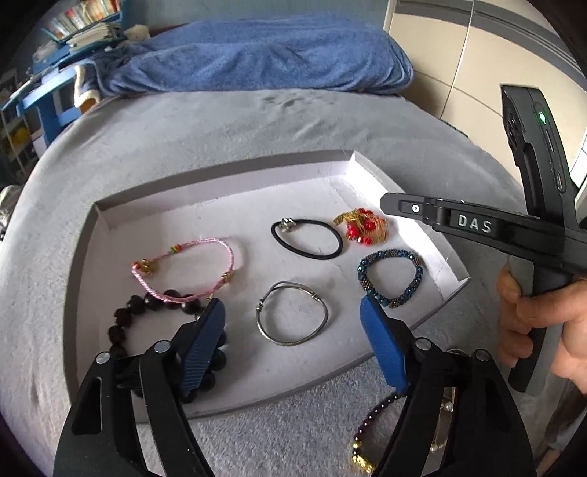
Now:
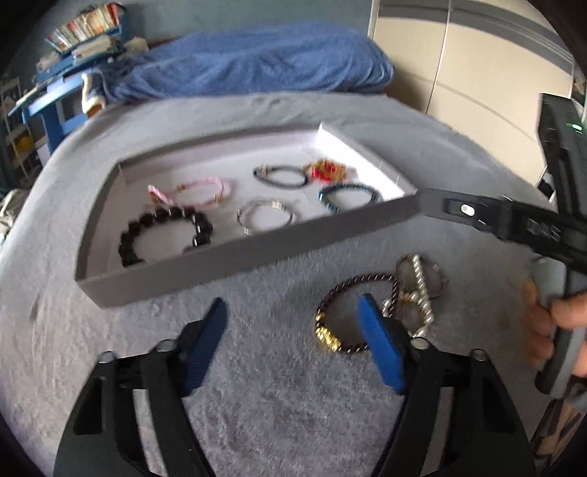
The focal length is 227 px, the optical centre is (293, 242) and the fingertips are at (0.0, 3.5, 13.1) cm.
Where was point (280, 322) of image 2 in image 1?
[315, 451]
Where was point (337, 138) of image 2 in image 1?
[373, 176]
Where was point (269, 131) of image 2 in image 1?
[288, 163]
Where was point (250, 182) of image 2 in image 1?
[268, 246]
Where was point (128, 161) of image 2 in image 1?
[107, 202]
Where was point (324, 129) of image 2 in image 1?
[357, 161]
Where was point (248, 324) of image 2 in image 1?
[282, 455]
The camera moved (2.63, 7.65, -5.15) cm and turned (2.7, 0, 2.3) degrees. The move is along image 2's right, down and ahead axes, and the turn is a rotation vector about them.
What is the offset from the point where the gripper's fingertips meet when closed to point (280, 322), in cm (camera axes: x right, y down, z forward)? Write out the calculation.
Same point in image 1: (315, 451)
Lens distortion: too large to triangulate
Estimated depth ≈ 13.5 cm
Right of the camera ≈ -0.8 cm
Down from the camera ≈ 5.0 cm
Offset = (right, down, depth) − fingertips = (-0.8, 5.0, 13.5) − (0.0, 3.5, 13.1) = (-0.8, 1.5, 0.4) cm
Would closing now pinch that exact spot? maybe
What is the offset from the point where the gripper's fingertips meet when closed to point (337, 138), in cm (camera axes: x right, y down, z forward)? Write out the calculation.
Same point in image 1: (373, 176)
Lens distortion: too large to triangulate
Estimated depth ≈ 27.7 cm
Right of the camera ≈ 5.9 cm
Down from the camera ≈ -13.9 cm
Offset = (right, down, depth) − fingertips = (5.9, -13.9, 27.7) − (0.0, 3.5, 13.1) = (5.9, -17.4, 14.6) cm
Would closing now pinch that exact spot? no
